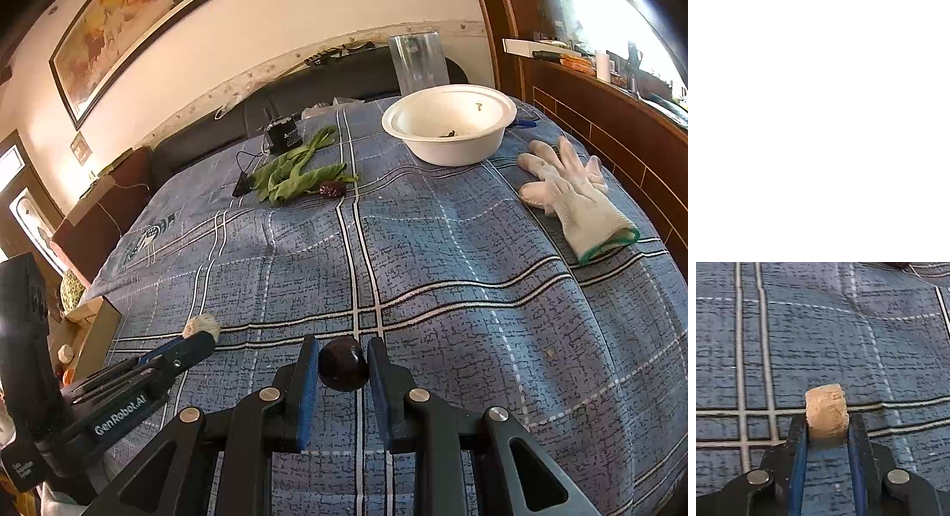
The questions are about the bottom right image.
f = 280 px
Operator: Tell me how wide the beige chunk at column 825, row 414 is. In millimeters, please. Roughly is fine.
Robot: Approximately 18 millimeters.
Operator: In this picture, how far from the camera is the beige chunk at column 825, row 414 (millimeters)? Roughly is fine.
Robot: Approximately 115 millimeters.
